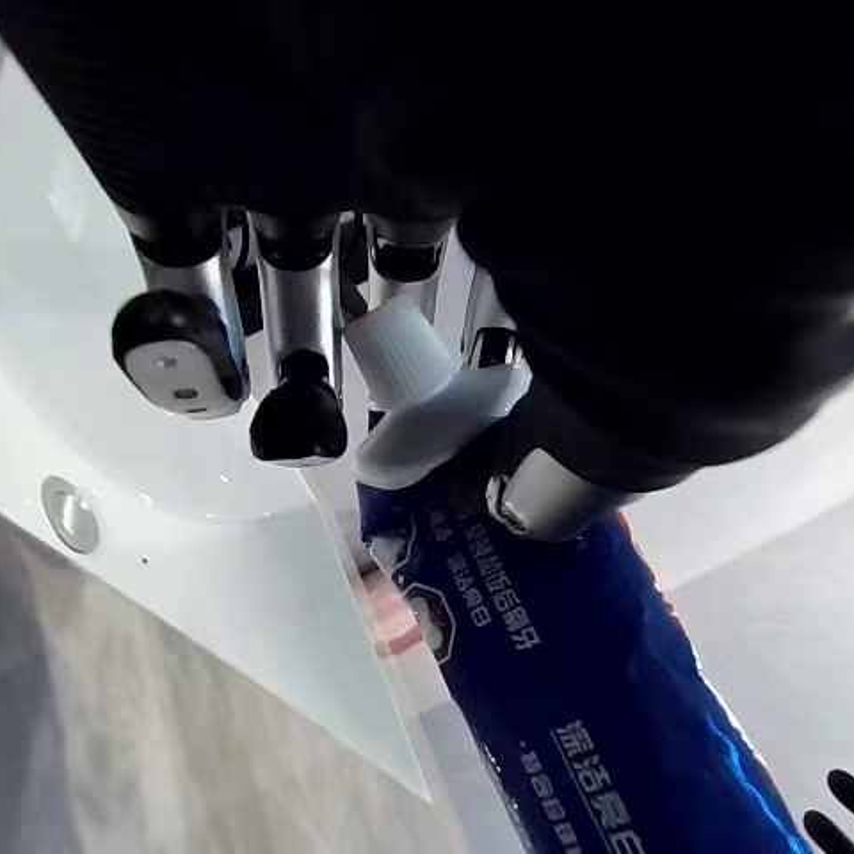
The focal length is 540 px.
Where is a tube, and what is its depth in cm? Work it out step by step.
Position in the image: (543, 643)
Opposite edges: (439, 667), (637, 554)
Apparent size = sqrt((637 - 439)**2 + (667 - 554)**2) = 228 px
Actual size ~ 4.0 cm
Depth = focal length * actual size / apparent size = 540 * 4.0 / 228 = 9.5 cm
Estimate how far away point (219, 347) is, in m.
0.09
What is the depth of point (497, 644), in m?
0.09
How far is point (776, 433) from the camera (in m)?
0.06
